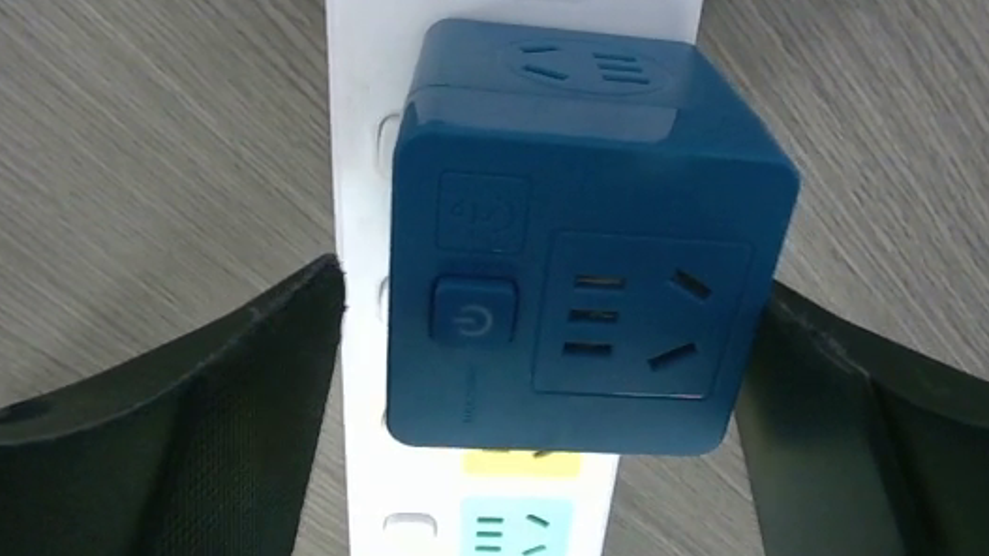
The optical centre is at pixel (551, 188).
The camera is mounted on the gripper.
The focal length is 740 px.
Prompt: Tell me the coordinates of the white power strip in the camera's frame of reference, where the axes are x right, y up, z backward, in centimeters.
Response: (-2.1, -10.6, -22.0)

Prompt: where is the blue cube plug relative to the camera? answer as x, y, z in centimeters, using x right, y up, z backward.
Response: (0.6, -0.1, -10.4)

